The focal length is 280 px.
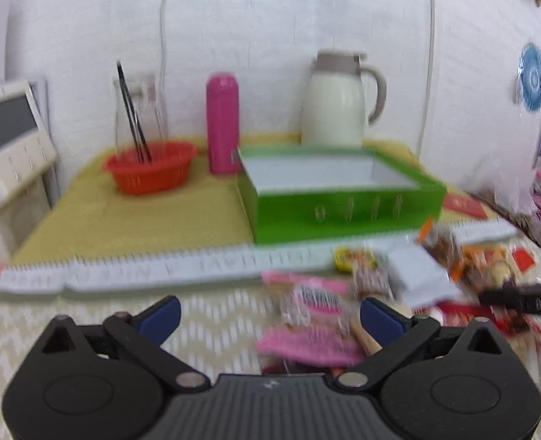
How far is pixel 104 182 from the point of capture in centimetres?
49.1

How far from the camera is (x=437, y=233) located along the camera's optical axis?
27.8cm

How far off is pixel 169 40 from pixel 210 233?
0.418 metres

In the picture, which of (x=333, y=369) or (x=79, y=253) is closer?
(x=333, y=369)

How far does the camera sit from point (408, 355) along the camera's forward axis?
0.216ft

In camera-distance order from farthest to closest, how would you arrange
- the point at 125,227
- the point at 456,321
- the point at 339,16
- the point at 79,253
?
the point at 339,16
the point at 125,227
the point at 79,253
the point at 456,321

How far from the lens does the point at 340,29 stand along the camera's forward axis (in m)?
0.502

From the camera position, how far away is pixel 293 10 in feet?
1.532

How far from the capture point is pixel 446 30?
1.707ft

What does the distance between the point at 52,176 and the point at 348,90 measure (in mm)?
675

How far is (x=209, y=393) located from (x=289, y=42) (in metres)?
0.616

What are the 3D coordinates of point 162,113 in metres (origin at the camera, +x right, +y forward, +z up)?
(-0.225, 0.521, 0.225)

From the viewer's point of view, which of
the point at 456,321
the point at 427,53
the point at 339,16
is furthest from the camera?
the point at 427,53

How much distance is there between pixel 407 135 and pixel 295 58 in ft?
1.198

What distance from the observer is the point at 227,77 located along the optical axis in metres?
0.453

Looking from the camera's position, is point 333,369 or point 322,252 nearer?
point 333,369

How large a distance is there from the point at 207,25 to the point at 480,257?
60.4cm

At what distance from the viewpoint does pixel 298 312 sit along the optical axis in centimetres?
18.0

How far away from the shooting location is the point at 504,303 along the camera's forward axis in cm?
17.0

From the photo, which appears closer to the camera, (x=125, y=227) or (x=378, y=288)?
(x=378, y=288)

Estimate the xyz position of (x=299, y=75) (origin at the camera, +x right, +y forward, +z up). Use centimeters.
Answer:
(6.1, 54.2, 31.4)

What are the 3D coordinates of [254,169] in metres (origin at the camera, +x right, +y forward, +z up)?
(-0.028, 0.477, 0.088)

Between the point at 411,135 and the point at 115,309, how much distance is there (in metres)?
0.759
